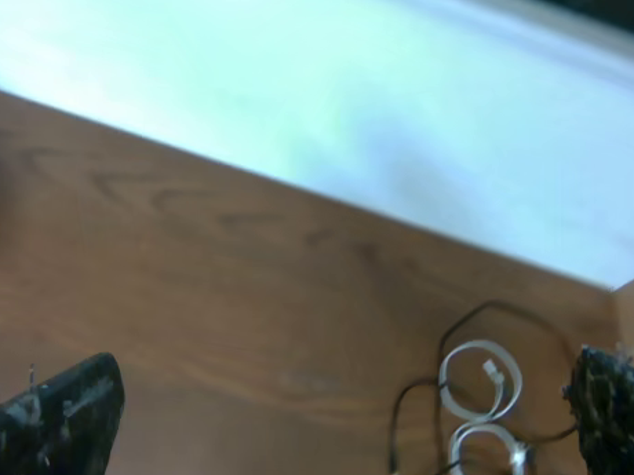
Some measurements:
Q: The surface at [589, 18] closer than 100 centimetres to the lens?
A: yes
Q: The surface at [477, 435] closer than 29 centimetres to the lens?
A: no
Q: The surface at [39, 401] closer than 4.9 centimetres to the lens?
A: no
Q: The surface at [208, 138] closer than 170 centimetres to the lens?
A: yes
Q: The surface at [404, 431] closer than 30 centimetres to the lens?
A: no
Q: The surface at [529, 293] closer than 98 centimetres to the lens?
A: yes
